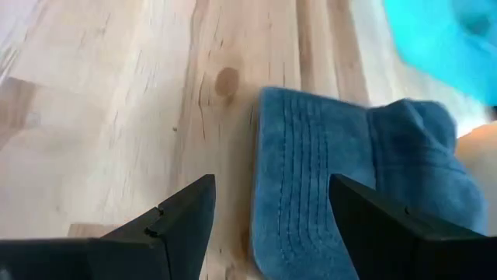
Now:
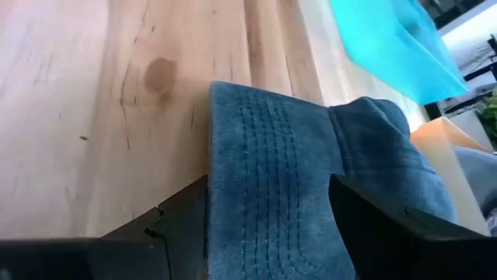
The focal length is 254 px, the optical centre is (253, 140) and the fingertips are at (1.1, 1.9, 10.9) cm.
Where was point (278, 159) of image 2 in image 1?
[311, 151]
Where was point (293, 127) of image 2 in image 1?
[328, 126]
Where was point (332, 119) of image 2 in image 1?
[368, 119]
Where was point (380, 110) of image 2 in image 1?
[417, 112]
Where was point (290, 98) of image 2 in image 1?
[331, 100]
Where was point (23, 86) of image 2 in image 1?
[139, 93]
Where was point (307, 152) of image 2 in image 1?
[338, 148]
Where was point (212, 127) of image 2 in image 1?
[259, 124]
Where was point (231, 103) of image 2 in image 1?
[276, 105]
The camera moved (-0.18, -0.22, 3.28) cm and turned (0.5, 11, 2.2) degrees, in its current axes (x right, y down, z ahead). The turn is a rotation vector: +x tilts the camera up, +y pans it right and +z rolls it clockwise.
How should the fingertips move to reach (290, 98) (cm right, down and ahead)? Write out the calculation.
Same point in image 1: (331, 100)
Lens distortion: small, but the shift is too small to rely on once the turn is undone
Estimated depth: about 15.1 cm
Right of the camera = (x - centre x) * depth / focal length = (290 - 253) * 15.1 / 254 = 2.2 cm
Down from the camera = (y - centre y) * depth / focal length = (98 - 140) * 15.1 / 254 = -2.5 cm
Offset = (right, down, depth) - fingertips = (2.2, -2.5, 15.1) - (1.1, 1.9, 10.9) = (1.1, -4.4, 4.2) cm
Between the fingers? no
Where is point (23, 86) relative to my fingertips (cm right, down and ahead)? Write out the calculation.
Same point in image 1: (139, 93)
Lens distortion: small
Without the rotation = (139, 93) rotated by (-0.5, -11, -2.2) degrees = (72, 96)
Parallax in x = 72 - 23 = 49 px
Pixels from centre = 72 - 253 = -181 px
Depth = (focal length * move right - pixels from centre * move ahead) / parallax = (254 * (-0.18) - (-181) * 3.28) / 49 = (-45.72 - (-593.68)) / 49 = 547.96 / 49 = 11.2 cm
Right of the camera: about -10.3 cm
Down from the camera: about -2.4 cm
Offset = (right, down, depth) - fingertips = (-10.3, -2.4, 11.2) - (1.1, 1.9, 10.9) = (-11.4, -4.3, 0.3) cm
Between the fingers? no
